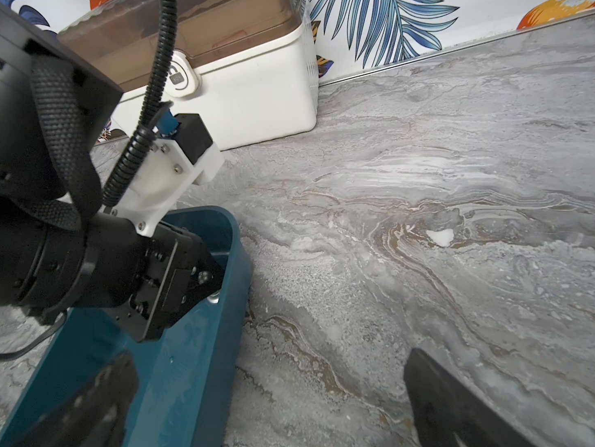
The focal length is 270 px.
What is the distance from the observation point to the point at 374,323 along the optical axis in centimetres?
23.4

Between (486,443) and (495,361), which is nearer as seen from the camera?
(486,443)

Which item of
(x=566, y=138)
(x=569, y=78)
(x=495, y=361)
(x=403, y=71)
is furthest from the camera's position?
(x=403, y=71)

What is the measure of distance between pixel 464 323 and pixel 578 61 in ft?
1.15

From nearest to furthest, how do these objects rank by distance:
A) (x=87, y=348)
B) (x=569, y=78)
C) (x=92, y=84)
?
(x=92, y=84), (x=87, y=348), (x=569, y=78)

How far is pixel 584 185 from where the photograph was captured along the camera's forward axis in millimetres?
257

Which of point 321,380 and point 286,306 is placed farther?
point 286,306

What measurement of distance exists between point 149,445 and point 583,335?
1.057ft

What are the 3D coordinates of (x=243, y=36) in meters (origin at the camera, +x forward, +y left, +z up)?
(0.312, 0.066, 0.208)

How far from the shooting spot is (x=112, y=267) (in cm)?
17.1

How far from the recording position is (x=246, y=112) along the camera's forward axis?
1.255 ft

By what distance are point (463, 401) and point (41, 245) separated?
195mm

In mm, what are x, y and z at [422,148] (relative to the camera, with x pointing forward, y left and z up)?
(332, -145, 83)

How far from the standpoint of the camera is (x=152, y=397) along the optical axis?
24.2 cm

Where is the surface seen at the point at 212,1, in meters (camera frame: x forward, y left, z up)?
(0.291, 0.097, 0.234)

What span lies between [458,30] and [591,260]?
384 millimetres

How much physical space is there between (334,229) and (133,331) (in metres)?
0.20

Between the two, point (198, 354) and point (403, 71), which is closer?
point (198, 354)

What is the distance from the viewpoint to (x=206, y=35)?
1.021 feet

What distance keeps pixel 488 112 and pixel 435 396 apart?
1.145 feet

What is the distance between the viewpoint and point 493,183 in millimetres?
280

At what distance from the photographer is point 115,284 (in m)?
0.17

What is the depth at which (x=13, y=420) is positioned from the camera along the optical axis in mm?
196
